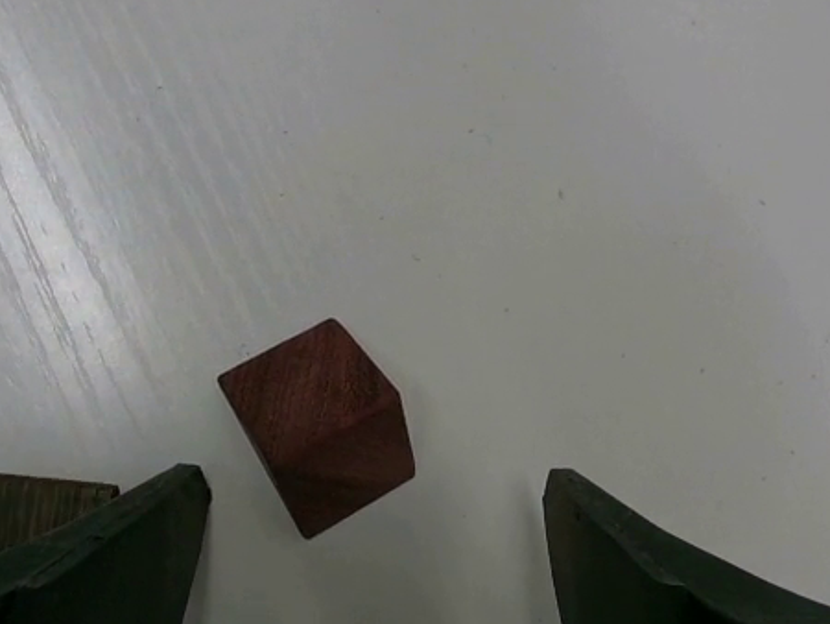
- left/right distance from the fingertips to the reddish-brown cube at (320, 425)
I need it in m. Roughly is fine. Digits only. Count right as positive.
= -0.01
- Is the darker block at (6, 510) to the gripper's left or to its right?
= left
